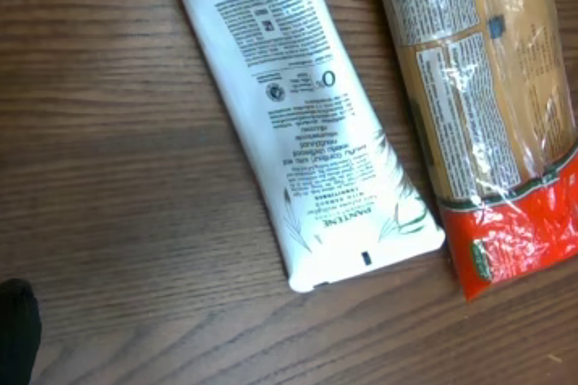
> Looking at the image, does the tube @ (348, 214) sit to the right of the end effector? (yes/no)
Yes
> please estimate depth for the tube @ (348, 214)
Round it.
About 9 in.
